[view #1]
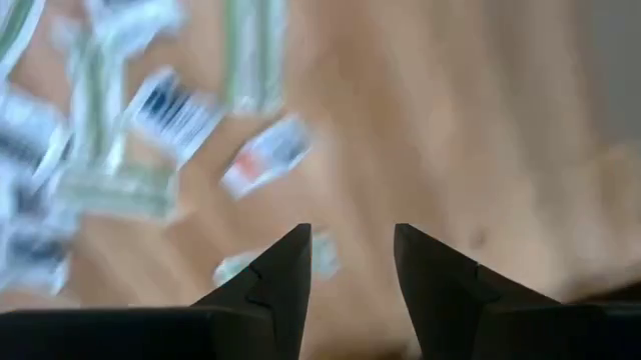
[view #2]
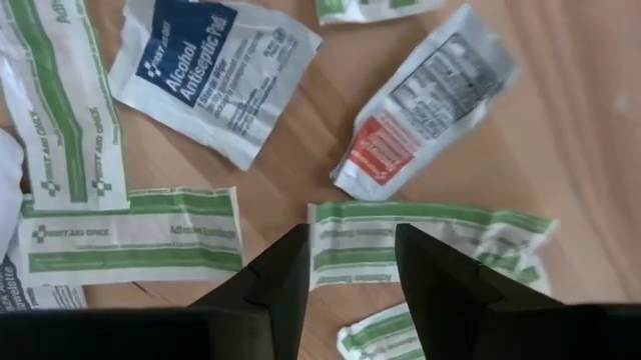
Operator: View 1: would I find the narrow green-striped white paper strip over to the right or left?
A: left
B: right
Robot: A
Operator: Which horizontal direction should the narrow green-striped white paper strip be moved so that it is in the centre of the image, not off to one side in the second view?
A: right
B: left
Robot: B
